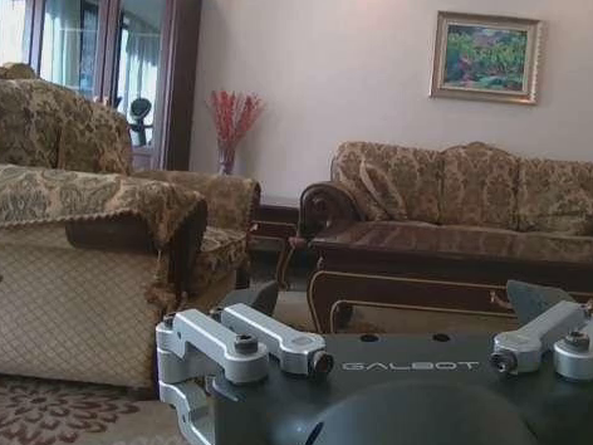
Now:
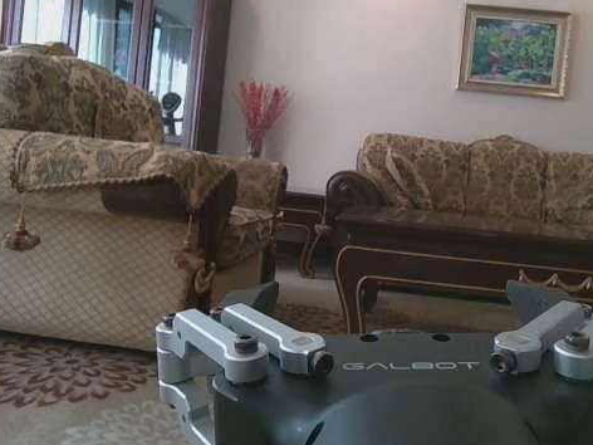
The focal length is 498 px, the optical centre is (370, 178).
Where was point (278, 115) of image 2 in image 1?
[250, 124]
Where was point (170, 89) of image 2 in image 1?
[139, 96]
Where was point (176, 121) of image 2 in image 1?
[146, 127]
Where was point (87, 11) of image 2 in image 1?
[49, 20]
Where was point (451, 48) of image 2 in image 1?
[424, 55]
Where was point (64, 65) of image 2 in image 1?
[24, 90]
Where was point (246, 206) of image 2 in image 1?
[219, 226]
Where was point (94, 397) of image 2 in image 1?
[62, 441]
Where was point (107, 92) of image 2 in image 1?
[71, 115]
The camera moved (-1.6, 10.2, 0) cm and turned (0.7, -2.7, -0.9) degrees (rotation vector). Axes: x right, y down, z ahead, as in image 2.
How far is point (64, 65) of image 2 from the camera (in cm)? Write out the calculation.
In image 1: (24, 90)
Lens distortion: small
Without the rotation = (24, 90) rotated by (-0.7, 2.7, 0.9) degrees = (60, 94)
Parallax in y = 94 - 65 = 29 px
Pixels from centre = 94 - 178 = -84 px
Depth = (focal length * move down - pixels from centre * move ahead) / parallax = (498 * 10.2 - (-84) * 0) / 29 = (5079.6 - 0) / 29 = 5079.6 / 29 = 175.2 cm
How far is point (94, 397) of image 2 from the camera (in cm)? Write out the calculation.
In image 1: (62, 441)
Lens distortion: small
Without the rotation = (62, 441) rotated by (-0.7, 2.7, 0.9) degrees = (88, 437)
Parallax in y = 437 - 397 = 40 px
Pixels from centre = 437 - 178 = 259 px
Depth = (focal length * move down - pixels from centre * move ahead) / parallax = (498 * 10.2 - 259 * 0) / 40 = (5079.6 - 0) / 40 = 5079.6 / 40 = 127.0 cm
